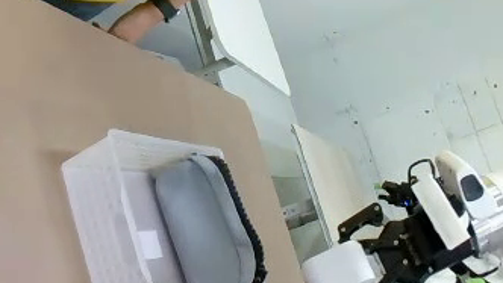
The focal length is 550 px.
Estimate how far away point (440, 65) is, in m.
3.566
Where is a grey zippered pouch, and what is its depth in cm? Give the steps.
Pixel: (205, 244)
Edges: (174, 253), (253, 225)
Apparent span = √((253 - 174)² + (253 - 225)²) = 84 px
Physical span ≈ 10.7 cm
Distance from the camera = focal length × physical span / apparent span = 550 × 10.7 / 84 = 70.1 cm
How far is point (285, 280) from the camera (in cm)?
105.5
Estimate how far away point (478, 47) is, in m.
3.489
